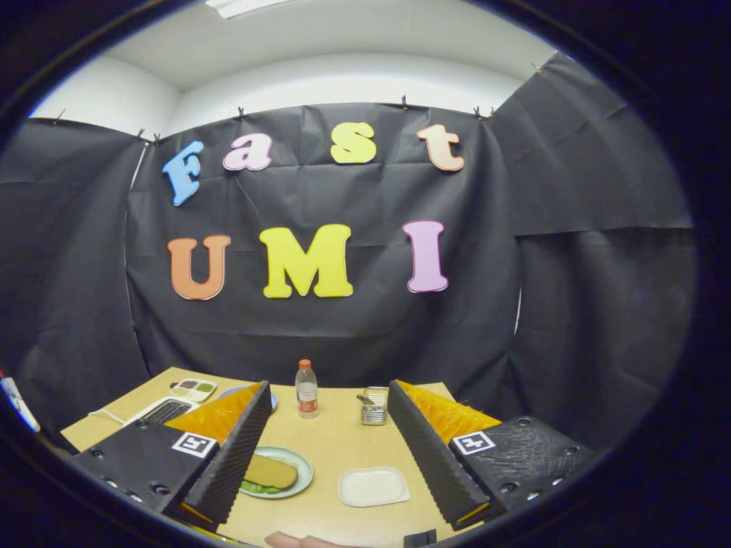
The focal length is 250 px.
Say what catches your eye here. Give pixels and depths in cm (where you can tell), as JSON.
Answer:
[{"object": "table", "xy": [340, 434], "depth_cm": 53.0}, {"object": "bottle", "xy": [308, 389], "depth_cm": 58.9}, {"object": "bread", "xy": [269, 471]}, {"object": "toaster", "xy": [375, 406], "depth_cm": 59.0}, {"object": "white tray", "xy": [373, 486]}, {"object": "compartment tray", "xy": [193, 389], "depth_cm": 60.6}]

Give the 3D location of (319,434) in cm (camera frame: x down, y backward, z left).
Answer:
(50.4, -52.0, 10.7)

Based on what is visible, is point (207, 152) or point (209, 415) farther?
point (207, 152)

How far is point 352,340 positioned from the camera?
3.072 ft

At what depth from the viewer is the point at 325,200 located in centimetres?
91.7

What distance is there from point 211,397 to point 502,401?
1200mm

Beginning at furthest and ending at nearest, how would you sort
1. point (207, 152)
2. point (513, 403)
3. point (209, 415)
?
point (207, 152), point (513, 403), point (209, 415)

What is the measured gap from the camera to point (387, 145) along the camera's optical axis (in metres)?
0.92

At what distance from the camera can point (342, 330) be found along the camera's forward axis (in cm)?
93.6

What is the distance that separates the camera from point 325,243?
36.60 inches

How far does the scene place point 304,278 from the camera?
0.93m

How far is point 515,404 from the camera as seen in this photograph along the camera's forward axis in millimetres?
743

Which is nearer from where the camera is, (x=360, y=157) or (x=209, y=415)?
(x=209, y=415)

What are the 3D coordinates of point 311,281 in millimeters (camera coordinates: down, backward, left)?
(35, -933, 206)

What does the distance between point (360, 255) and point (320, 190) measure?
1.109ft

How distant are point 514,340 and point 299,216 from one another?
3.569ft

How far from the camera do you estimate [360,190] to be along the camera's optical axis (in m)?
0.93

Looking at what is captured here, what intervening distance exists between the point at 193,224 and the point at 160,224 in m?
0.20
